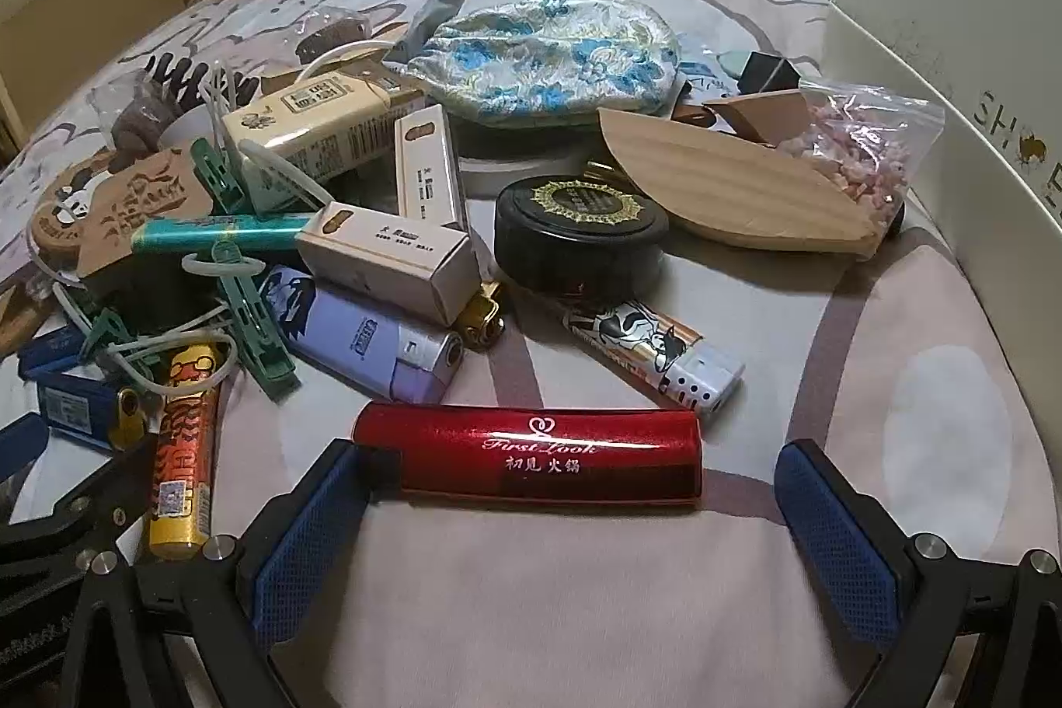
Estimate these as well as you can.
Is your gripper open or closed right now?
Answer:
Your gripper is open.
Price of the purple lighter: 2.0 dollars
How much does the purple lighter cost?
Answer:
The purple lighter costs 2.0 dollars.
For a two-finger grasp, how wide is the red lighter near (x=528, y=453)?
Answer:
22 mm
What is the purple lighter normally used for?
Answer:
Making a flame
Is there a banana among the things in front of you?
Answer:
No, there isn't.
